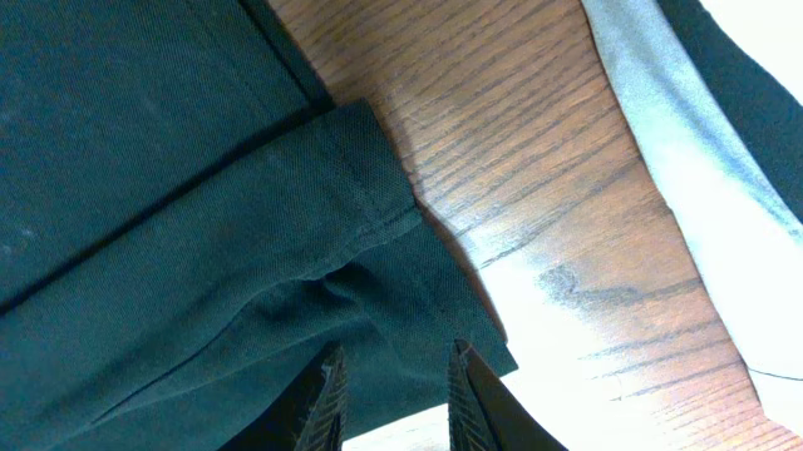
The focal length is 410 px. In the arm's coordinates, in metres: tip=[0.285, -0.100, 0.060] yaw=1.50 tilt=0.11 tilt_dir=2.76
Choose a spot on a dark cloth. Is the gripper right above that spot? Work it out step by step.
Dark cloth: pixel (762, 110)
Going straight down, the gripper lands at: (392, 254)
Gap right in the image ≈ 0.108 m
Gap up in the image ≈ 0.057 m
Image right, in the arm's axes = (cos(yaw), sin(yaw)) = (cos(1.50), sin(1.50)) = (0.071, 0.997)
Image up, in the arm's axes = (-sin(yaw), cos(yaw)) = (-0.997, 0.071)
Move = gap right · image right + gap up · image up = 0.108 · (0.071, 0.997) + 0.057 · (-0.997, 0.071) = (-0.049, 0.112) m
Goal = tip + move = (0.285, -0.100) + (-0.049, 0.112) = (0.236, 0.012) m
Distance to move = √((-0.049)² + 0.112²) = 0.122 m
Lined up (within 0.02 m)? 0.122 ≥ 0.02, so no
